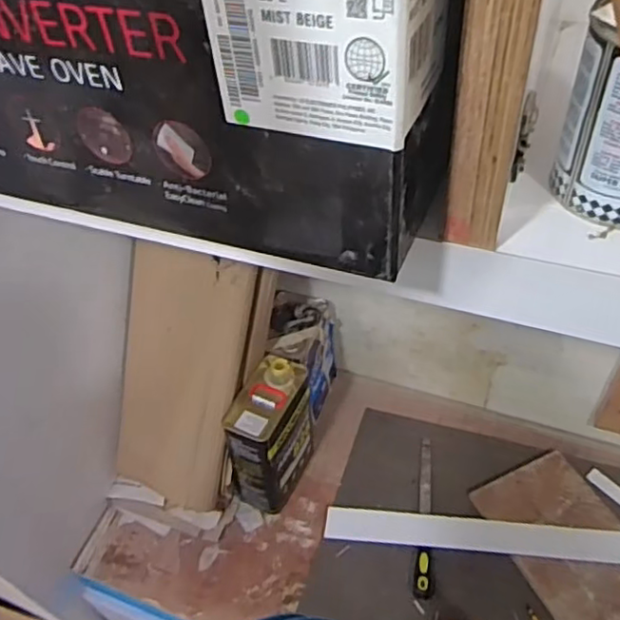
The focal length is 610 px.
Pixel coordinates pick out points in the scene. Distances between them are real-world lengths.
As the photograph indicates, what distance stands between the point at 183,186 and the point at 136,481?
2.893 feet

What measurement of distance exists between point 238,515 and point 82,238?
0.59 metres

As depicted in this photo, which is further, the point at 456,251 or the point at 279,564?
the point at 279,564

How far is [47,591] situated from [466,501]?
765 mm

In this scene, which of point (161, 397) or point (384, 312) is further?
point (384, 312)

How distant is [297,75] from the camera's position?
1.110ft

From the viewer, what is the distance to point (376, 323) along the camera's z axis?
123.4 centimetres

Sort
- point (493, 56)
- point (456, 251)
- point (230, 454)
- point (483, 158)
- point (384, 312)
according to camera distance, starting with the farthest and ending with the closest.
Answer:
1. point (384, 312)
2. point (230, 454)
3. point (456, 251)
4. point (483, 158)
5. point (493, 56)

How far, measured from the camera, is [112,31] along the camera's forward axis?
14.47 inches

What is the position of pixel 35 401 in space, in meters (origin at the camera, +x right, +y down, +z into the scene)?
(-0.422, 0.141, 0.943)

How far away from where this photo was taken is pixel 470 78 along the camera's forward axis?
35.9 cm

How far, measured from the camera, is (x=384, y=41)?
0.30 metres

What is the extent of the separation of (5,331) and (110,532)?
491 mm

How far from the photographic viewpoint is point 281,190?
41.0cm

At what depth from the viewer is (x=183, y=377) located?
1054 millimetres

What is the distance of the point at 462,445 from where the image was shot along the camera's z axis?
122.1 centimetres

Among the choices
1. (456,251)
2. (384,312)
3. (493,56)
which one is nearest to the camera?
(493,56)

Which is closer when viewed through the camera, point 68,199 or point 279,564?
point 68,199

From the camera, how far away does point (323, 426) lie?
128.5 centimetres

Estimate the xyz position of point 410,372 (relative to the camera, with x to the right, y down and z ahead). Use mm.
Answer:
(212, 131, 1294)

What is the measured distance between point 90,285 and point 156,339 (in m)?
0.16

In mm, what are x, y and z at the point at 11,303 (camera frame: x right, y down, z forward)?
(-416, -9, 857)

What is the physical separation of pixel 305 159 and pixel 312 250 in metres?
0.07
